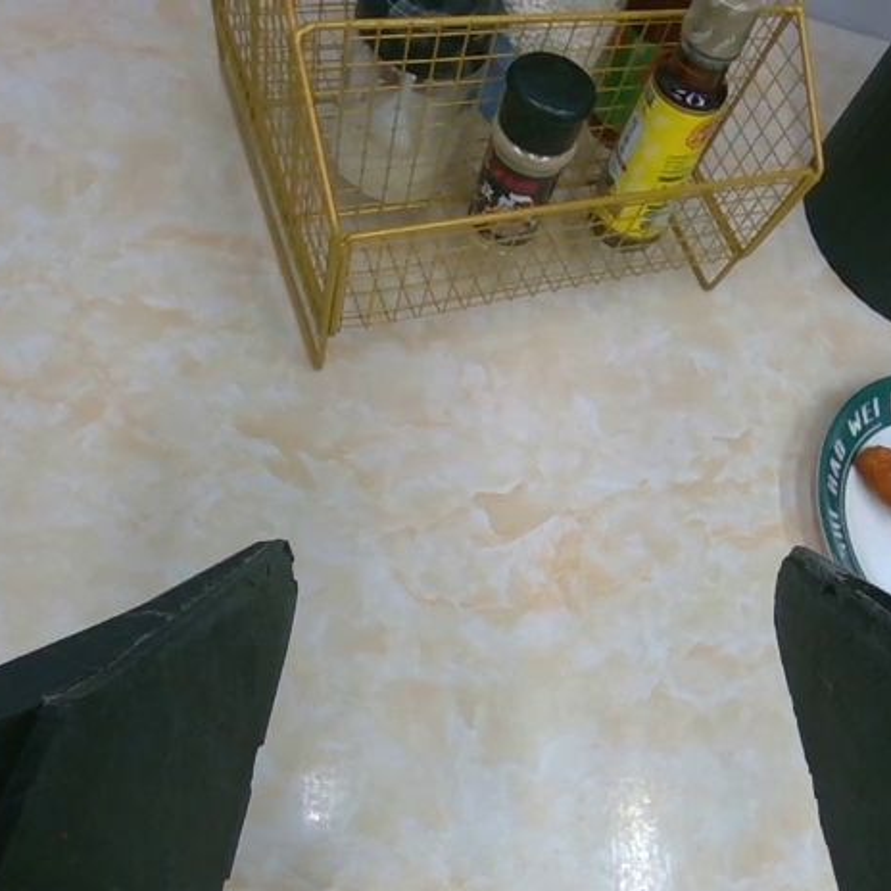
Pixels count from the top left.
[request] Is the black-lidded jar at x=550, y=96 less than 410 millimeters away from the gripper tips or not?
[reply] yep
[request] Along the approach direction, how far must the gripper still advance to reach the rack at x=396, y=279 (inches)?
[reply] The approach depth from the fingertips to the rack at x=396, y=279 is about 11.8 inches.
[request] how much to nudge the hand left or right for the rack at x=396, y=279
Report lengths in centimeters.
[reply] To line the gripper up with the rack at x=396, y=279, it needs to move 7.4 centimeters left.
